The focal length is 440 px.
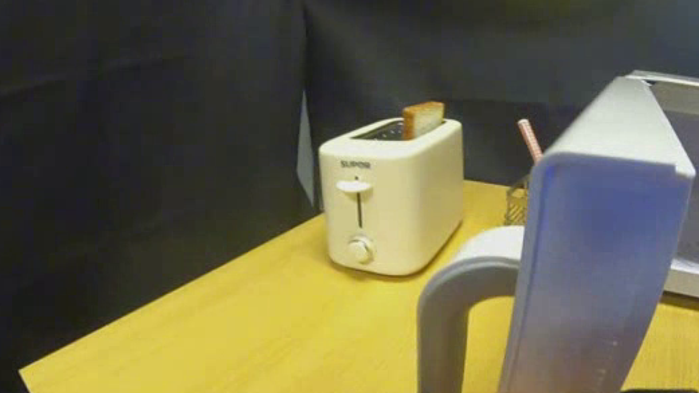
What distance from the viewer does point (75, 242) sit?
25.68 inches

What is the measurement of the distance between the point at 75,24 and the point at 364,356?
711mm

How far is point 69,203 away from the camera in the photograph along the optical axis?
0.64m

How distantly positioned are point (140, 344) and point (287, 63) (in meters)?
0.73

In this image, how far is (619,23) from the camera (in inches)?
22.23

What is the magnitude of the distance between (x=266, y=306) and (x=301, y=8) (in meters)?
0.77

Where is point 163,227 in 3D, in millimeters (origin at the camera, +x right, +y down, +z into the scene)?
(-354, 59, 779)

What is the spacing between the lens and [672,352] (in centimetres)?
27.9

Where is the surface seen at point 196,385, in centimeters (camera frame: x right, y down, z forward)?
(-13.5, 18.1, 32.8)

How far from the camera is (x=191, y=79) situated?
2.497 ft

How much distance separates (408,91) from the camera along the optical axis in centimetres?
85.3

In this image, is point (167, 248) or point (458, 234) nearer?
point (458, 234)

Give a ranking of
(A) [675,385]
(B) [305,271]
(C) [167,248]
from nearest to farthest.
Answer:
(A) [675,385], (B) [305,271], (C) [167,248]

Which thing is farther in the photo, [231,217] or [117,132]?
[231,217]

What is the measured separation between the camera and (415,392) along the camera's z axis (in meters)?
0.30

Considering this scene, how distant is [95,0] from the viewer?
0.58 m

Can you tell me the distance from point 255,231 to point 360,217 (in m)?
0.53
